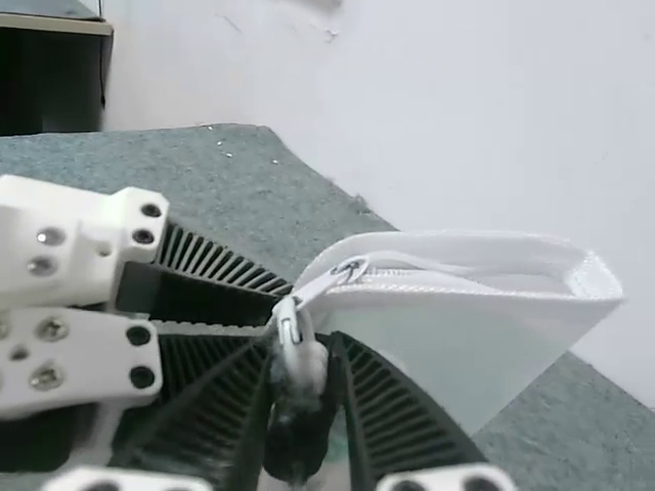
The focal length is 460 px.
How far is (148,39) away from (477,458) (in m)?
1.093

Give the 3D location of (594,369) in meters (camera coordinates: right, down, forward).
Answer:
(0.249, 0.120, 0.449)

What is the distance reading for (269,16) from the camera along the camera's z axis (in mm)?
691

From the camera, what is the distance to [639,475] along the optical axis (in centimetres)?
36.0

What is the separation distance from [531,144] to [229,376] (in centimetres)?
44.1

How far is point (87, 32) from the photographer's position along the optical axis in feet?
3.442

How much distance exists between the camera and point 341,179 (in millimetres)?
653

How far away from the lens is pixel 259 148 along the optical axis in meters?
0.646

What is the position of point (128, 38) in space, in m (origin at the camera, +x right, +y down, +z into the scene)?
(-0.468, -0.466, 1.039)

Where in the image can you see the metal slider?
[349, 270]

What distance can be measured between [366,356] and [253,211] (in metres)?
0.412

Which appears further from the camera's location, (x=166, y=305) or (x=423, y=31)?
(x=423, y=31)

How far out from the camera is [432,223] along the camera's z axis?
558 millimetres

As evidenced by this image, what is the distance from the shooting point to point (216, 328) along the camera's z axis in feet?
0.492

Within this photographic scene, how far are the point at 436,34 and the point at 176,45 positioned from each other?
596 millimetres

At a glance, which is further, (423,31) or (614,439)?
(423,31)

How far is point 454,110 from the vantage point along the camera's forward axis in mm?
513

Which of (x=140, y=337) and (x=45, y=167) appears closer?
(x=140, y=337)
